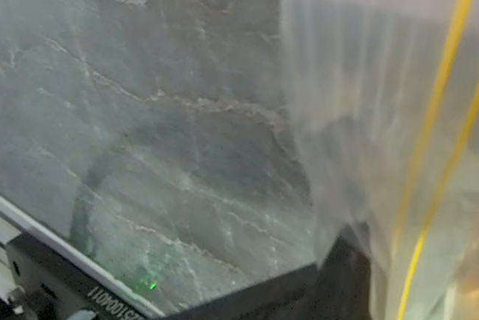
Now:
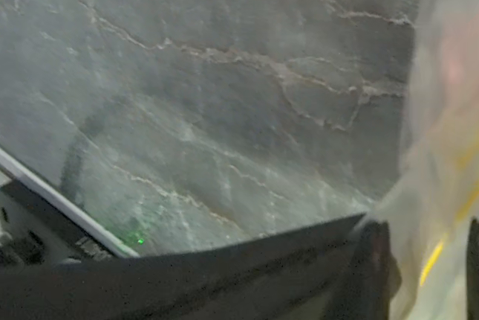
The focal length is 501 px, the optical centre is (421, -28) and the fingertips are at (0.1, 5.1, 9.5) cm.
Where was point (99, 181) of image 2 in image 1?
[105, 232]
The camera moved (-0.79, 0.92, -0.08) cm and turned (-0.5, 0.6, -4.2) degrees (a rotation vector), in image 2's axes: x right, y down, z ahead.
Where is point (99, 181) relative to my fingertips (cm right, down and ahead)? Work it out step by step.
In image 1: (105, 232)
Lens distortion: small, but non-square pixels can throw off triangulation
Depth ≈ 24.5 cm
Right of the camera ≈ -15.8 cm
Down from the camera ≈ 9.6 cm
Offset = (right, down, depth) − fingertips = (-15.8, 9.6, 24.5) − (0.1, 5.1, 9.5) = (-15.9, 4.5, 15.0) cm
Is that point where the fingertips would close? no
